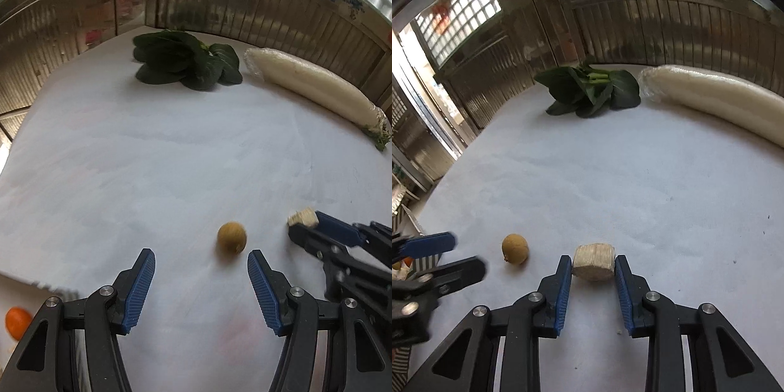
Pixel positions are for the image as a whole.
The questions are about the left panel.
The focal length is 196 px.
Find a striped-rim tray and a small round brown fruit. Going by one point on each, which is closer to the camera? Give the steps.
Striped-rim tray: pixel (44, 287), depth ~ 9.2 cm
Small round brown fruit: pixel (232, 238), depth ~ 13.8 cm
Compare the depths: 9.2 < 13.8
Closer: striped-rim tray
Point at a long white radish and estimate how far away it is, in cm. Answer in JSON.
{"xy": [314, 85], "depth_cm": 23.0}
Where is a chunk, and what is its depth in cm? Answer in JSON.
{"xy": [302, 218], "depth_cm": 14.9}
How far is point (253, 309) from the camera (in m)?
0.138
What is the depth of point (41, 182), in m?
0.155
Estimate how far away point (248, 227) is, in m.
0.165
